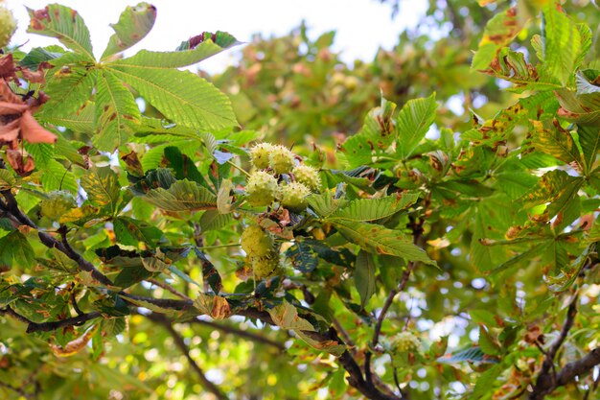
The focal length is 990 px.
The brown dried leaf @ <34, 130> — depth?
104.2 centimetres, roughly.
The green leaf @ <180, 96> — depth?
124.1 centimetres, roughly.
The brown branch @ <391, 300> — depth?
145.5 centimetres, roughly.
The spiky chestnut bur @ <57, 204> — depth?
128.3 centimetres, roughly.
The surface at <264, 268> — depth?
130.8 centimetres, roughly.
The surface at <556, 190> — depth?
128.0 centimetres, roughly.
